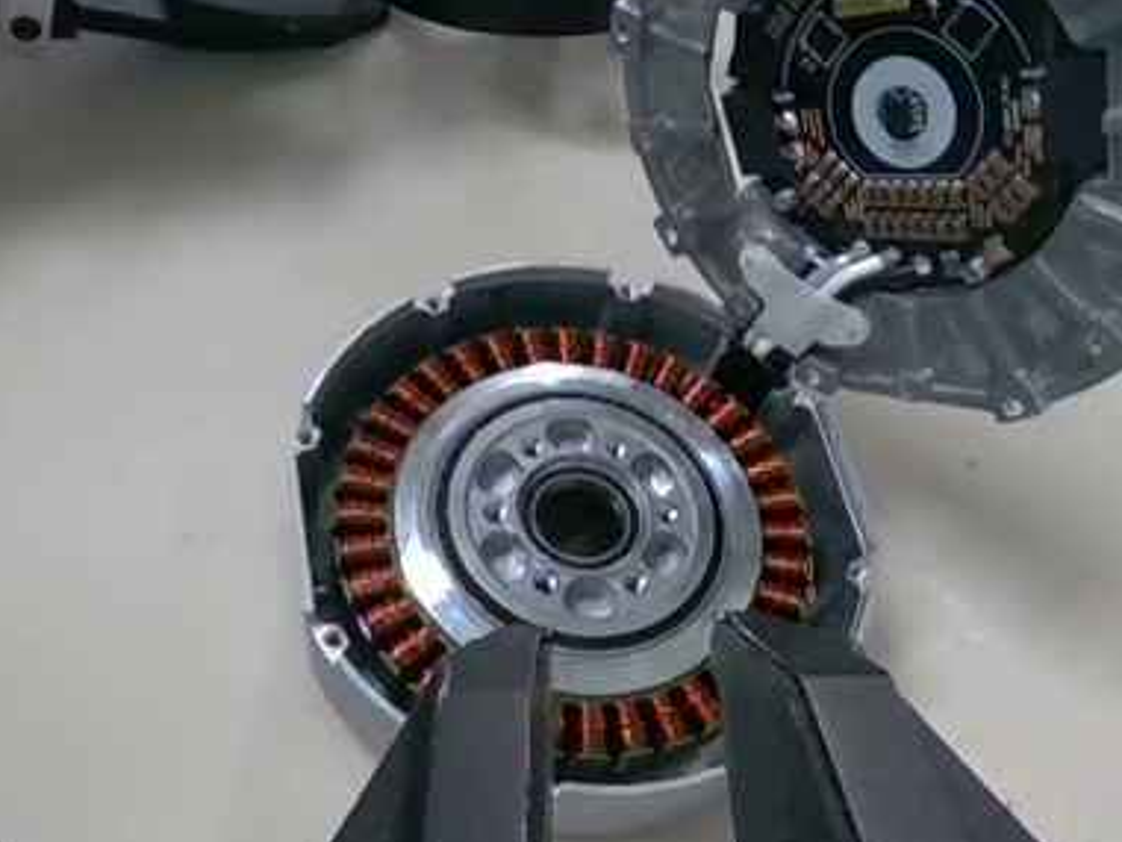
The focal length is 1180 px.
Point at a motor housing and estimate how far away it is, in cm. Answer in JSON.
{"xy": [578, 519], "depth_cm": 18.5}
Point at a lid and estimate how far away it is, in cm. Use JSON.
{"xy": [952, 104], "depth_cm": 15.2}
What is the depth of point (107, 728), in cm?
17.9
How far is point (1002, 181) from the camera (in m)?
0.153
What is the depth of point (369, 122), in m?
0.248
